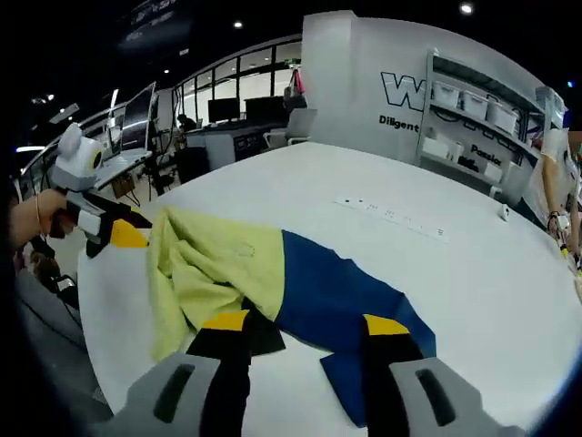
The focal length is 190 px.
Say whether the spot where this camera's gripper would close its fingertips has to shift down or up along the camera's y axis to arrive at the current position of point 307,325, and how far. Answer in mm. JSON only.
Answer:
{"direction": "down", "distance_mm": 51}

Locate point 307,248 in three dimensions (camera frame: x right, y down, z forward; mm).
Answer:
(8, 29, 272)

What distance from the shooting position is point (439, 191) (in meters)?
0.546

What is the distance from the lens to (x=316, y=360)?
162mm

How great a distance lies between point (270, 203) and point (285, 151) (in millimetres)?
504

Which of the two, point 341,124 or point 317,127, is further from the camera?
point 317,127

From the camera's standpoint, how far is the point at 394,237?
1.088 ft

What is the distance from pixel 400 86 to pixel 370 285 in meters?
2.619

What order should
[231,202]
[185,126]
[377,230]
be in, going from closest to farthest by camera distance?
[377,230] < [231,202] < [185,126]

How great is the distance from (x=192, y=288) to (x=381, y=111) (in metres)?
2.666

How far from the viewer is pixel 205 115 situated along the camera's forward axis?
396.4 cm

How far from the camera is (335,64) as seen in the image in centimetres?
178.2

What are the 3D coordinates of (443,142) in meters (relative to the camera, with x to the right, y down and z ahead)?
(1.440, -0.869, 1.425)

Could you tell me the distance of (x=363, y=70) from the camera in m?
1.761

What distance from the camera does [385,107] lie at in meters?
1.952

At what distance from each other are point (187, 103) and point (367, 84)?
5.108 m

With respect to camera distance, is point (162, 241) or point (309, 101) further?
point (309, 101)

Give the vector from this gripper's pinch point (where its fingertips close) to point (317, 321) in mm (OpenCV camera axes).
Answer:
(6, 48, 65)

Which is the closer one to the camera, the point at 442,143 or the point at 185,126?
the point at 442,143

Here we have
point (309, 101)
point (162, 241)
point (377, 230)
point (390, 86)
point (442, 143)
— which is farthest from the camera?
point (309, 101)

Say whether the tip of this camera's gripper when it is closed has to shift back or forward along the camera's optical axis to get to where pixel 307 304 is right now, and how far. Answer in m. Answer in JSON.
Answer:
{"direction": "forward", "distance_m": 0.083}

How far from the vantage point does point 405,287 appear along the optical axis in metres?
0.236

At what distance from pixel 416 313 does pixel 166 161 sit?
383.5 cm

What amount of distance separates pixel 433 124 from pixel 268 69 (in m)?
3.092

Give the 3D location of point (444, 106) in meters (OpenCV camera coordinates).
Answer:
(1.339, -1.139, 1.162)

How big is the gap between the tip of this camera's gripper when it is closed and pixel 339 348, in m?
0.085

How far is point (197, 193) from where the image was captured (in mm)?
469
